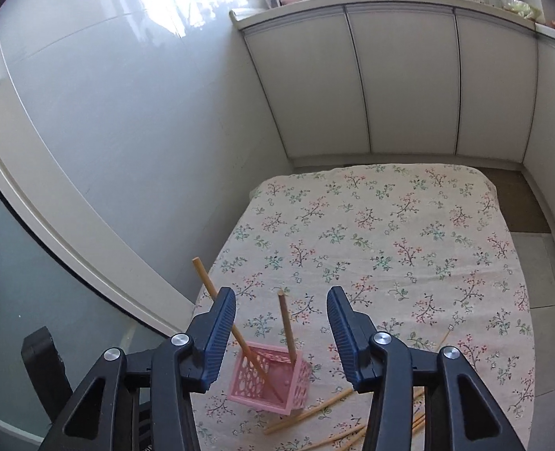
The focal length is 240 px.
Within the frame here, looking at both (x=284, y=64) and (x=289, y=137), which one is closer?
(x=284, y=64)

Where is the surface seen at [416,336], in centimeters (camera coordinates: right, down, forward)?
(20.6, 16.4, 28.4)

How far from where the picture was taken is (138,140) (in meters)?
0.428

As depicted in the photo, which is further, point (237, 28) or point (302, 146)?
point (302, 146)

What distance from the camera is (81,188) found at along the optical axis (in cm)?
31.6

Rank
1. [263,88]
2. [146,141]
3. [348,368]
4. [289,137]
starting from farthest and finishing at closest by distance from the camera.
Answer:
[289,137] > [263,88] > [146,141] > [348,368]

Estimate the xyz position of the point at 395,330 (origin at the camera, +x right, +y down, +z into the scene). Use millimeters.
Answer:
(177, 156, 304)

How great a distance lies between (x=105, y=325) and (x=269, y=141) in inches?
35.42

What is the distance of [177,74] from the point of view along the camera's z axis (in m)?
0.497

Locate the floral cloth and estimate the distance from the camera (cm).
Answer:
(388,249), 40.4 cm

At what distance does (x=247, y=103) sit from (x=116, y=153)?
0.567m

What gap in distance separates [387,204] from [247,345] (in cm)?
38.8

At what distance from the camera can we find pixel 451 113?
27.31 inches

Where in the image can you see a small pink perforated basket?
(274, 379)

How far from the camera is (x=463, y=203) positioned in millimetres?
399

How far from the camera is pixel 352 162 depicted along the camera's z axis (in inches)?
41.69

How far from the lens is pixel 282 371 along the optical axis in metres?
0.313

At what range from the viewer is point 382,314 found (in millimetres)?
330

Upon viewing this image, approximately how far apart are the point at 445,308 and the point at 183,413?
0.390 meters
